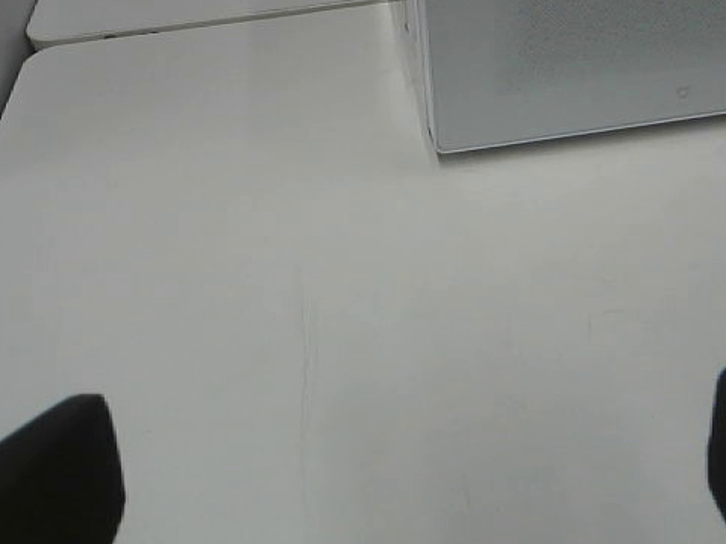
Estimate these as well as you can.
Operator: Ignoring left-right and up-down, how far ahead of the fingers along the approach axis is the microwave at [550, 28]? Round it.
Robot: 38 cm
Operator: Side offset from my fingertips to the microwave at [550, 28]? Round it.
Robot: 9 cm to the right
